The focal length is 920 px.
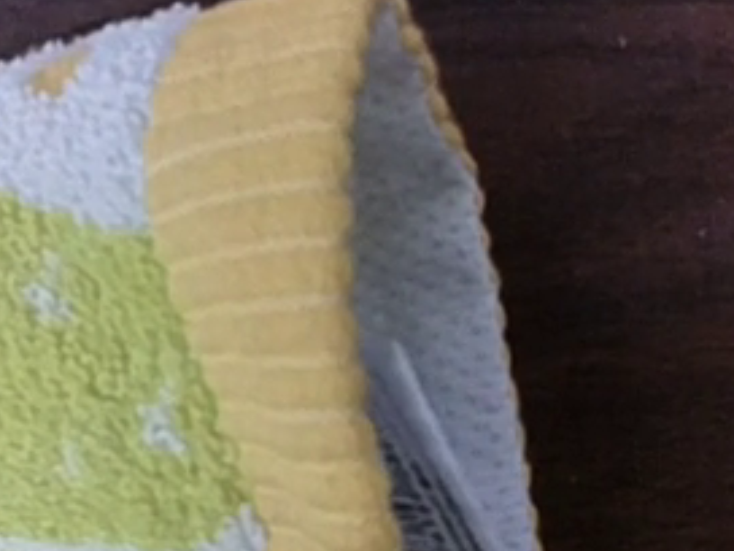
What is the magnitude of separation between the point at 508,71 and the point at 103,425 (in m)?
0.059

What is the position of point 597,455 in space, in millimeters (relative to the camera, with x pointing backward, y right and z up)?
(-94, 25, -19)

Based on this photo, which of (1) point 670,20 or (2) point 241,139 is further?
(1) point 670,20

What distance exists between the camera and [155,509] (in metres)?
0.095

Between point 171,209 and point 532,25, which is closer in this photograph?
point 171,209

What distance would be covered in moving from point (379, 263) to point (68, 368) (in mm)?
37

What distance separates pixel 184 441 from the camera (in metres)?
0.093

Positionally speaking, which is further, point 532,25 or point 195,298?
point 532,25

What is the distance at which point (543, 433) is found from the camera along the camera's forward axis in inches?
3.76

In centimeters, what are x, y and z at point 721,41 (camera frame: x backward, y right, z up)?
(-9.6, 3.9, 2.7)

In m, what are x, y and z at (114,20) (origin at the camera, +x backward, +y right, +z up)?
(-0.115, -0.033, 0.034)

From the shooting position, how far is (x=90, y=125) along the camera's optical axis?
92 mm

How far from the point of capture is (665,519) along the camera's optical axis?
91 mm

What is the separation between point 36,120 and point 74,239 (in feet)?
0.045

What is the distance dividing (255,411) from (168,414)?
2.0 centimetres

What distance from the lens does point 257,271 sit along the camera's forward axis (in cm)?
7.5

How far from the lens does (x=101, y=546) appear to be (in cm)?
9.7

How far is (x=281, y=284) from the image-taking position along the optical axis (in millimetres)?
74

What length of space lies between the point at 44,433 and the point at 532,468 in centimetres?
5.4

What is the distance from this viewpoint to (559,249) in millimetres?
98
